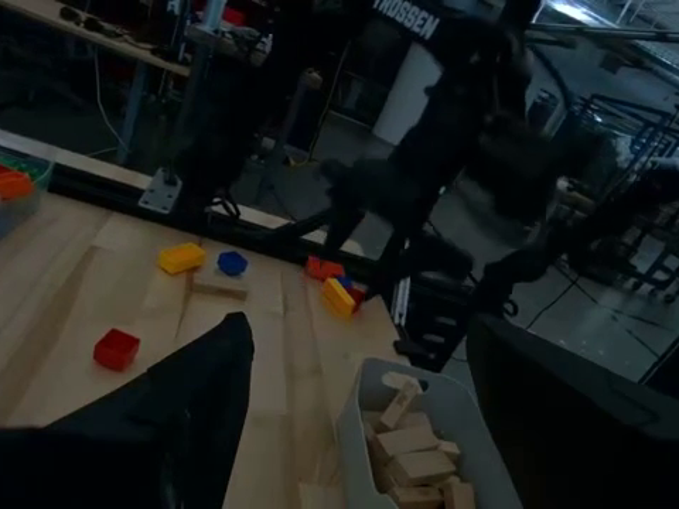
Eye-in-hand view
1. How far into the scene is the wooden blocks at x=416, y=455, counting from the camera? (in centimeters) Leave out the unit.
43.3
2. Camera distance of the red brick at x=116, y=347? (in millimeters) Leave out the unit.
441
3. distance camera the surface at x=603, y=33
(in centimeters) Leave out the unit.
495.4
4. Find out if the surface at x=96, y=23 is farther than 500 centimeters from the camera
no
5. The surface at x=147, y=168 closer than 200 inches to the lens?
yes
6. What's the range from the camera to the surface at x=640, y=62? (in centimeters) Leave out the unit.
500.3
